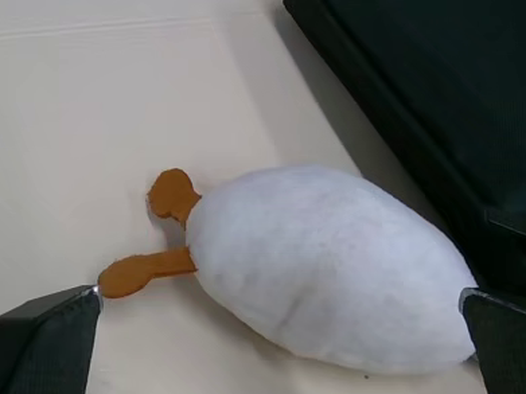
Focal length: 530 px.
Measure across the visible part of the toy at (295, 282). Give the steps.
Real size: about 5.7 cm
Endpoints: (277, 345), (330, 170)
Size in the image = sqrt((330 - 277)^2 + (345 - 170)^2) = 183 px
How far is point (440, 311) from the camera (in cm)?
14.9
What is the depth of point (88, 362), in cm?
9.6
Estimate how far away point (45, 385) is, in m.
0.07
